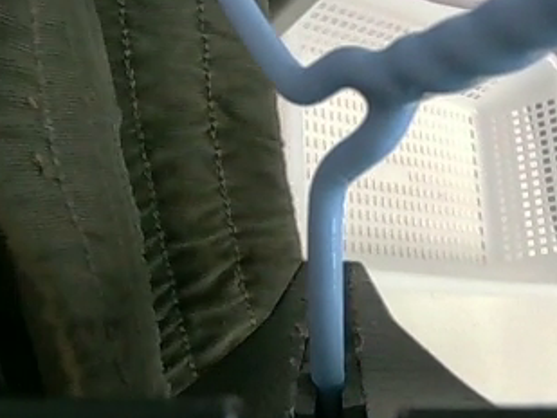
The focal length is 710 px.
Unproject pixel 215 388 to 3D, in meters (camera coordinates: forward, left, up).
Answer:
(0.084, 0.007, -0.021)

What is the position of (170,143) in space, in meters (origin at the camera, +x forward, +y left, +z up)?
(0.170, 0.026, 0.016)

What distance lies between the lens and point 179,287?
0.555 feet

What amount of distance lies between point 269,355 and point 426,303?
1.985 feet

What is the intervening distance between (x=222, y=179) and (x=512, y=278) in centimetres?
53.8

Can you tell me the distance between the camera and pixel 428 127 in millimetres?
728

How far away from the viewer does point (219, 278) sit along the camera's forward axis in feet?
0.56

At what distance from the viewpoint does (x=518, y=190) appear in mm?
731

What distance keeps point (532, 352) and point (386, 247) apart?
228 mm

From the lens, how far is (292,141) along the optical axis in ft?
2.01

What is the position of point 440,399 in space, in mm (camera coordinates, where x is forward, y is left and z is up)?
(78, -18, -21)

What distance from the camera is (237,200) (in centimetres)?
17.5

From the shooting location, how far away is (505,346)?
724 millimetres

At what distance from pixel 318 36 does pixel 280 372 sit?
57.8 cm

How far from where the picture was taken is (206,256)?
172 mm

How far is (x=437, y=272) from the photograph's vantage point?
593 mm

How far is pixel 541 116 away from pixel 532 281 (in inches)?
7.64
